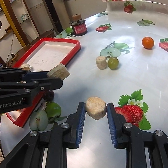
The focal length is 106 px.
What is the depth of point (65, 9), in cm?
166.8
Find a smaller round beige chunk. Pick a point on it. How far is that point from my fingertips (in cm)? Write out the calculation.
Where the fingertips would meet: pixel (96, 107), depth ~ 12.9 cm
Smaller round beige chunk: pixel (96, 109), depth ~ 11.1 cm
Ahead = object depth - fingertip depth = 11.1 - 12.9 = -1.8 cm
Right of the fingertips ~ 0.0 cm
Down from the fingertips ~ -0.3 cm
Straight-line distance = sqrt(ahead**2 + right**2 + down**2) = sqrt((-1.8)**2 + 0.0**2 + (-0.3)**2) = 1.8 cm
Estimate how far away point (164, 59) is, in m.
0.236
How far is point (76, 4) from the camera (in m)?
1.600
